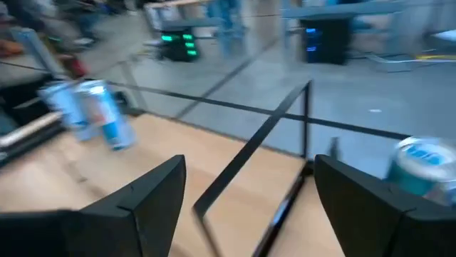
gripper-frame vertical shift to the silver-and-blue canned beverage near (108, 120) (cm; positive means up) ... -7.7
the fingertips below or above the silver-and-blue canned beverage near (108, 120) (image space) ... below
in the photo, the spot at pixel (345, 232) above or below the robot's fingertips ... below
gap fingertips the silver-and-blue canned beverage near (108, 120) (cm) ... 38.4
